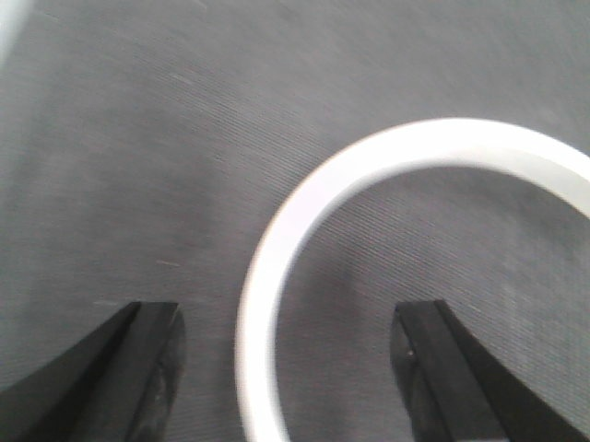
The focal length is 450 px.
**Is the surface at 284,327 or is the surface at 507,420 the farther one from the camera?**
surface at 284,327

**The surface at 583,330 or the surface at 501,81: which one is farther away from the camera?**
surface at 501,81

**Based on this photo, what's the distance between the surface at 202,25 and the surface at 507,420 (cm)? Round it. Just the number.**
21

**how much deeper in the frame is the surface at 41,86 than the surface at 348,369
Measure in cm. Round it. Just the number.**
4

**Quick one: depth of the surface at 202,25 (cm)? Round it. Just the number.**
22

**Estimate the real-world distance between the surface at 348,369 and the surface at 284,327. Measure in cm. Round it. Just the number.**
3

